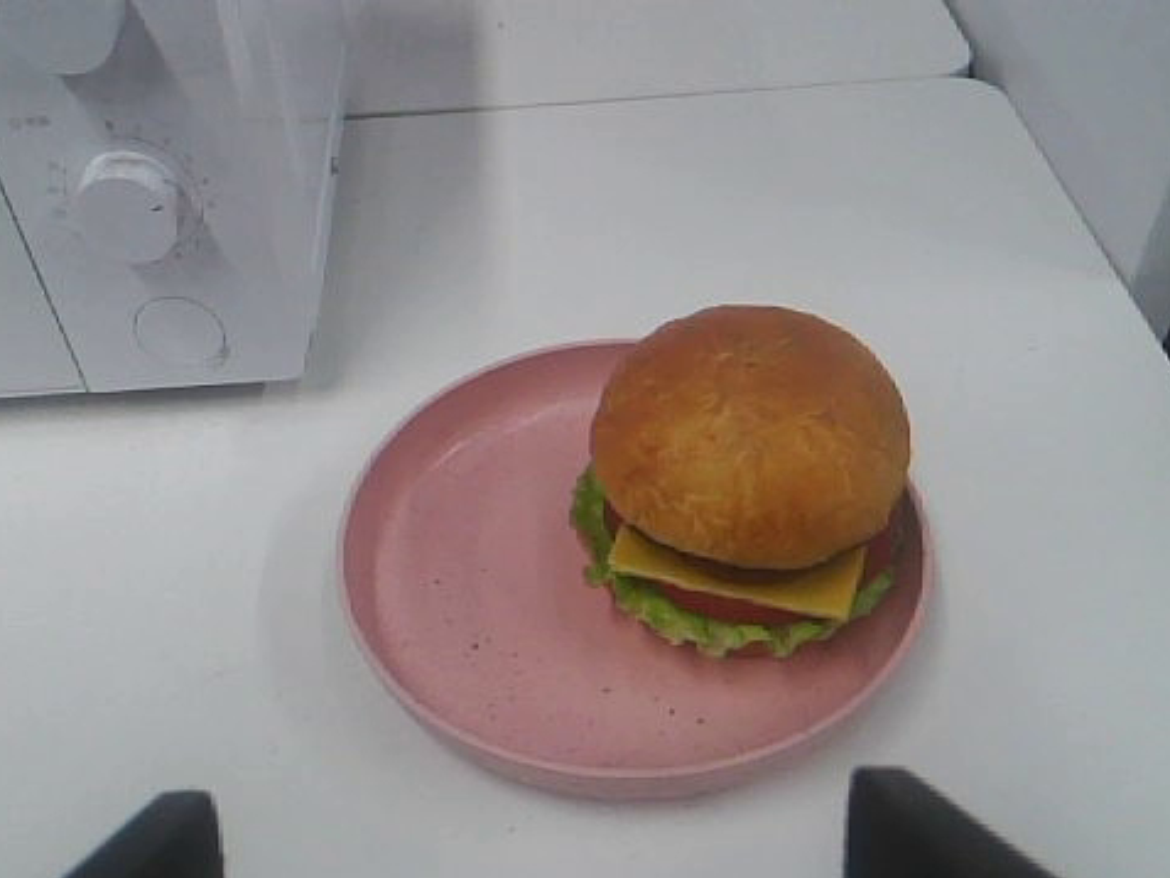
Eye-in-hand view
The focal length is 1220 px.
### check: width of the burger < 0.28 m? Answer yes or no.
Yes.

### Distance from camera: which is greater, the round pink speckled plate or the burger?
round pink speckled plate

